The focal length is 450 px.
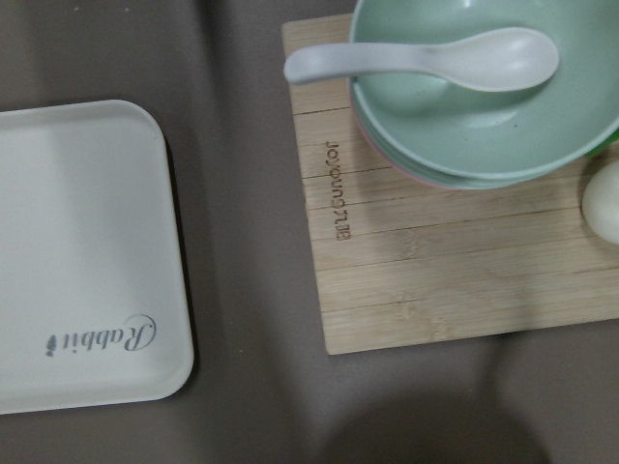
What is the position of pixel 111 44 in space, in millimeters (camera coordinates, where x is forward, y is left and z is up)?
(327, 145, 136)

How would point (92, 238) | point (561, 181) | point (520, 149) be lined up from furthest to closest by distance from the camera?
point (92, 238)
point (561, 181)
point (520, 149)

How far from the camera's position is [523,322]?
327mm

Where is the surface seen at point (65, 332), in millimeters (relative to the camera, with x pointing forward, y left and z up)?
(346, 190, -79)

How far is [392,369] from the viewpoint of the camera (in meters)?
0.35

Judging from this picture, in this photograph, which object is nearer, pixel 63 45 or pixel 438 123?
pixel 438 123

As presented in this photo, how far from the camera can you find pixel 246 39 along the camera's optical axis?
0.33 meters

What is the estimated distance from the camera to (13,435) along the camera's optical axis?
0.35m

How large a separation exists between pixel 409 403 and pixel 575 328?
141 mm

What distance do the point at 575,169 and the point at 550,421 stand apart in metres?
0.20

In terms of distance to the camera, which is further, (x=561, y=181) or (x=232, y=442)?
(x=232, y=442)

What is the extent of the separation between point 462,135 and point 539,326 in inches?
6.55

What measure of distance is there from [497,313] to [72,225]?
0.32 m

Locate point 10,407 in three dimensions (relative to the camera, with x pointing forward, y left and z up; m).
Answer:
(0.347, 0.234, -0.138)

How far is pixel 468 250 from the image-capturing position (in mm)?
322

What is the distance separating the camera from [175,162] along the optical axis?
0.33m

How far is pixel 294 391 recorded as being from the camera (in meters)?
0.35

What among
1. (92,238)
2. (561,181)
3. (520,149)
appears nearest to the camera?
(520,149)

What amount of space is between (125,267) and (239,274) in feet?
0.29

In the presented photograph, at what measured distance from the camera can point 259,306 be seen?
34.3 centimetres

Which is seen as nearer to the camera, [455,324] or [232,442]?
[455,324]

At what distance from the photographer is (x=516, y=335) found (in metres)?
0.34

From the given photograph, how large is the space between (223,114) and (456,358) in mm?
256
